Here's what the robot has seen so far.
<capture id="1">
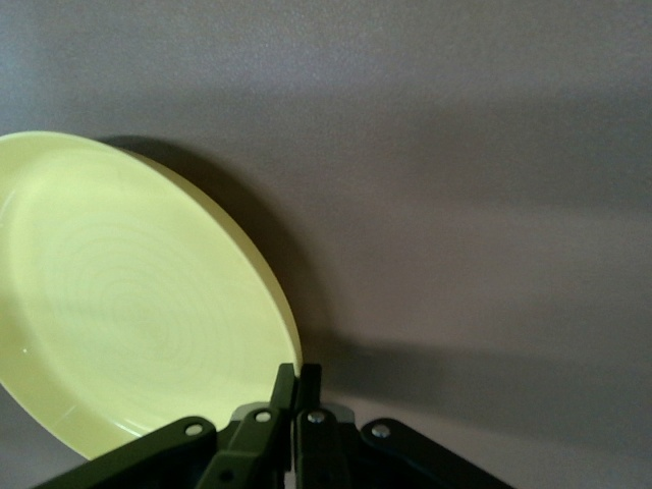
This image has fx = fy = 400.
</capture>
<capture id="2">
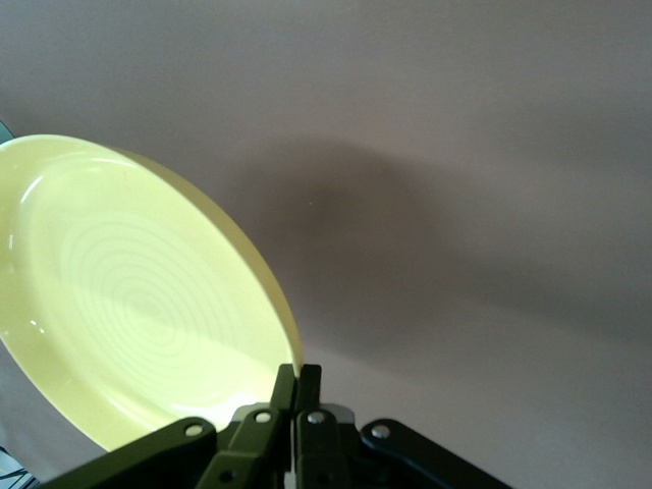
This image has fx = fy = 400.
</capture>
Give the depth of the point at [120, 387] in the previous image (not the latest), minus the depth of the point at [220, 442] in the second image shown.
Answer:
95mm.
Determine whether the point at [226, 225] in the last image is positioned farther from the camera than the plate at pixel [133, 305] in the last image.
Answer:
No.
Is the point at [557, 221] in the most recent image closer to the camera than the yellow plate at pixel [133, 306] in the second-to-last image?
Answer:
No.
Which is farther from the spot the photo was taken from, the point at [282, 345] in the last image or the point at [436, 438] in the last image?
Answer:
The point at [436, 438] in the last image.
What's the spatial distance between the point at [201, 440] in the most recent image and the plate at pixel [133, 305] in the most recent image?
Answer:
108mm.
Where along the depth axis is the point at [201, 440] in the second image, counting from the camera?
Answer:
105mm.
